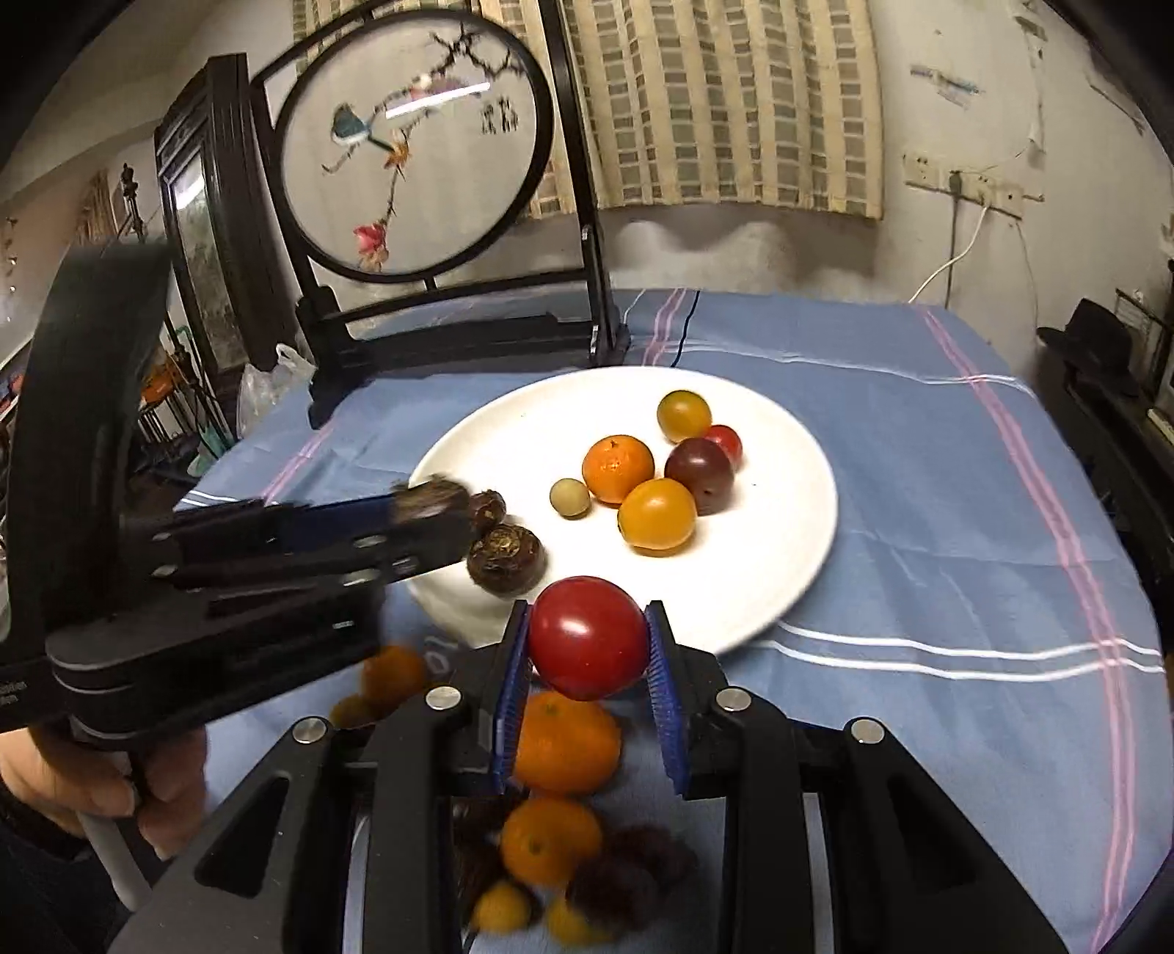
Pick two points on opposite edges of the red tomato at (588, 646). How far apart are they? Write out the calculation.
Actual size ≈ 3.2 cm
Edge pixels: (588, 576), (588, 701)
Size in the image = 701 - 576 = 125 px
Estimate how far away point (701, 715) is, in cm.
7.5
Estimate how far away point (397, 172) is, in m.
0.314
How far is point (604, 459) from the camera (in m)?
0.262
